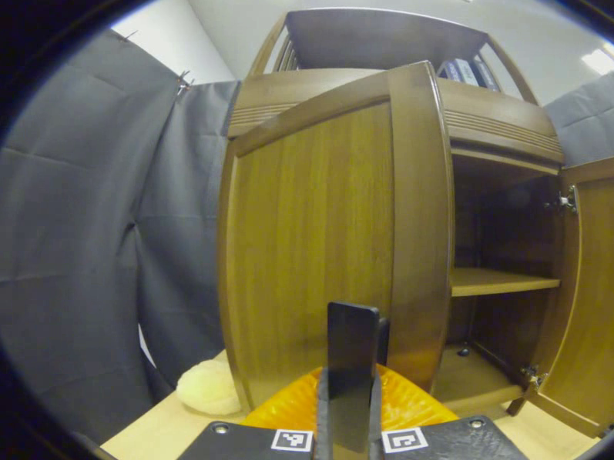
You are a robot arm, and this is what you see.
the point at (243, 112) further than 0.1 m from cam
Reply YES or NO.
YES
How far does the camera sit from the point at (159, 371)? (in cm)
84.1
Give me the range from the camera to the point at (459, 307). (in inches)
23.0
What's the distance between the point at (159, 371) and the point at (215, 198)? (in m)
0.957
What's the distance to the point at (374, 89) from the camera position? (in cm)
15.1
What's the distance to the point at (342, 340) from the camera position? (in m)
0.110
